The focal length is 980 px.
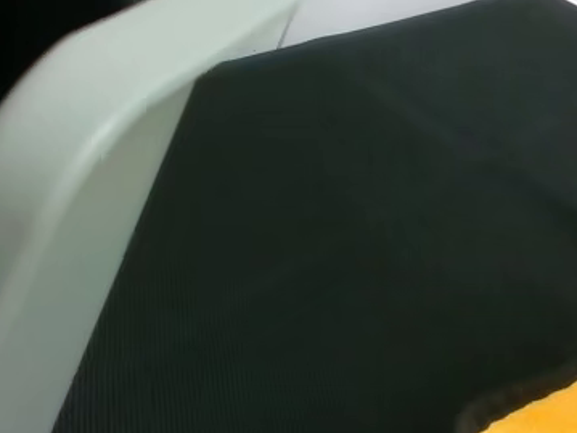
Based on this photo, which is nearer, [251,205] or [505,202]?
[251,205]

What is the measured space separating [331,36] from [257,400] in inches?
12.99

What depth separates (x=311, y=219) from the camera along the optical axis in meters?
0.429

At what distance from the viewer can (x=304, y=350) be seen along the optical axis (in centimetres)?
35.8

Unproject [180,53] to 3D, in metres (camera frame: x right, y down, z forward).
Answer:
(-0.010, -0.016, 0.095)

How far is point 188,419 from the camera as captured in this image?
12.24 inches

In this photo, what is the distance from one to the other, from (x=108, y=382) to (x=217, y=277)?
0.247 feet

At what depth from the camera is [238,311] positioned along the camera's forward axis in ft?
1.188

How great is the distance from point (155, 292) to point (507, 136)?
11.42 inches

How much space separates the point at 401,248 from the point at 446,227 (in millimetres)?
38

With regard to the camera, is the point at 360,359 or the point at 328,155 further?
the point at 328,155

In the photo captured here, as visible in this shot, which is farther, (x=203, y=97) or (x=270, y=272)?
(x=203, y=97)

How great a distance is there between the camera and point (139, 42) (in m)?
0.095

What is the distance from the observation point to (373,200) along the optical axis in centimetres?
46.1

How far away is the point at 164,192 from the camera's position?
1.333 feet

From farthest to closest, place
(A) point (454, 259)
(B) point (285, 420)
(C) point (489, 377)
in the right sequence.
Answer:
(A) point (454, 259) → (C) point (489, 377) → (B) point (285, 420)

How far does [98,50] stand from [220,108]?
15.35 inches

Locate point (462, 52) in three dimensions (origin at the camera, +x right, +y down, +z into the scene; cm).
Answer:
(11.4, -10.8, 65.5)

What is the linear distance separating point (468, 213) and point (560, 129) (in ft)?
0.512

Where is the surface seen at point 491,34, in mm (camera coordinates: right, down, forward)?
(142, -128, 702)

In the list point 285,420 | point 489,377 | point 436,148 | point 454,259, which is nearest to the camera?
point 285,420

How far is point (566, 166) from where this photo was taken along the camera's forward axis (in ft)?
1.861

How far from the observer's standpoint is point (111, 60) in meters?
0.093
